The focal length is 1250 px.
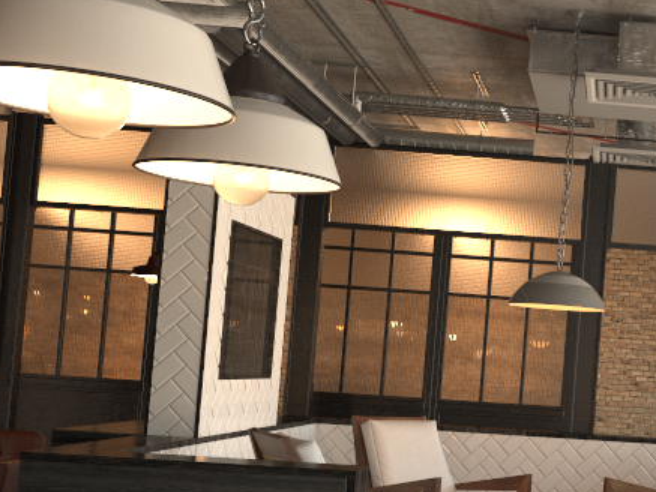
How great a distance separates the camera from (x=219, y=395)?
20.7 ft

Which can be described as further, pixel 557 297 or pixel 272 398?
pixel 272 398

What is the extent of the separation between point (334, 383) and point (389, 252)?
3.61 feet

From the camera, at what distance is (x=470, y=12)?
6.80 metres

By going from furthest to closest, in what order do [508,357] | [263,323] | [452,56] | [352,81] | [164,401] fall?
[508,357] > [352,81] > [452,56] > [263,323] > [164,401]

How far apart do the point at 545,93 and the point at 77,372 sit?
476cm

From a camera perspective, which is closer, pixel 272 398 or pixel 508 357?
pixel 272 398

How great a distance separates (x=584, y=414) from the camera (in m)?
8.59

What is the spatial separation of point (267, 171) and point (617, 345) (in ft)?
37.1

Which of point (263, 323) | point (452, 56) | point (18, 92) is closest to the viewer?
point (18, 92)

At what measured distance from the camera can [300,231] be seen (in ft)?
30.0

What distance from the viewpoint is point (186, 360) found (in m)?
6.07

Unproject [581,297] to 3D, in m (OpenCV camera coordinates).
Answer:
(1.23, 0.25, 6.15)

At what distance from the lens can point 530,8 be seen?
6.55 m

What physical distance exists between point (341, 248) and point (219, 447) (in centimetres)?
395

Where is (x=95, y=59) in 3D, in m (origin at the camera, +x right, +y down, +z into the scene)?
(-0.26, -0.22, 1.63)

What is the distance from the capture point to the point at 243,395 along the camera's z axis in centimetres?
669

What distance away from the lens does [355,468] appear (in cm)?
476

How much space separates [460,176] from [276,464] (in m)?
4.47

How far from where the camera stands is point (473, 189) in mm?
8927

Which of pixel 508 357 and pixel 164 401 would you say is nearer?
pixel 164 401

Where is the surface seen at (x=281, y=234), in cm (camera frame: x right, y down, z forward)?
(-22, -6, 718)

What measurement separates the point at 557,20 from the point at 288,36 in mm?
1832
